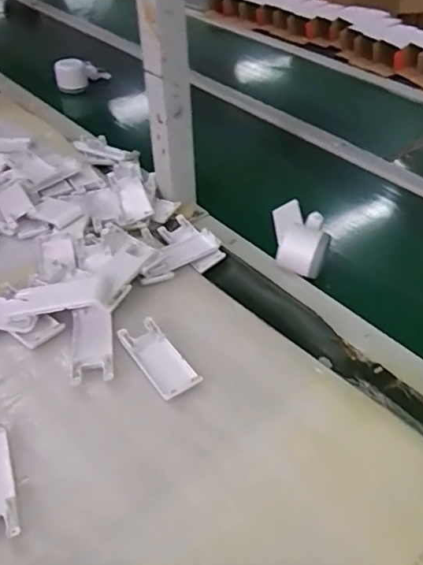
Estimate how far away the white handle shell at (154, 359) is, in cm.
52.8
